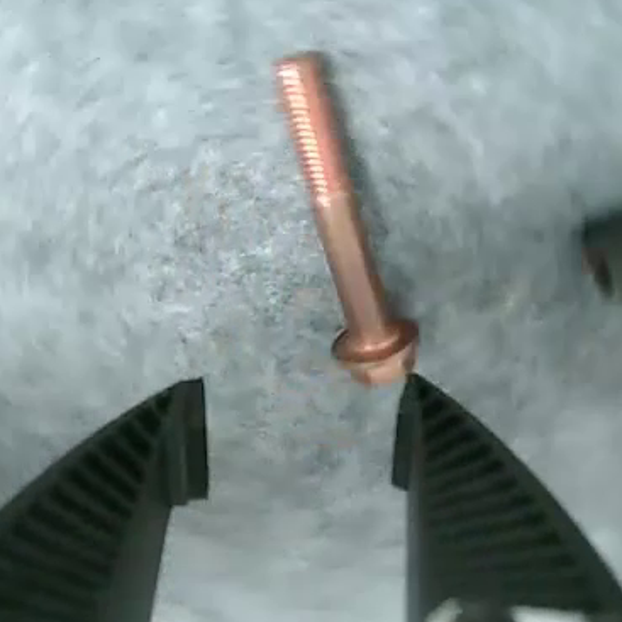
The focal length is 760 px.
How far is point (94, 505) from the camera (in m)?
0.100
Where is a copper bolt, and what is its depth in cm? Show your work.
Position in the image: (375, 349)
Edges: (315, 54), (383, 381)
Span in the image = √((383 − 315)² + (381 − 54)²) = 334 px
Actual span ≈ 7.5 cm
Depth = focal length × actual span / span in the image = 760 × 7.5 / 334 = 17.1 cm
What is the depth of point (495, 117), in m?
0.160
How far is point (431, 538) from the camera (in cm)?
9.1
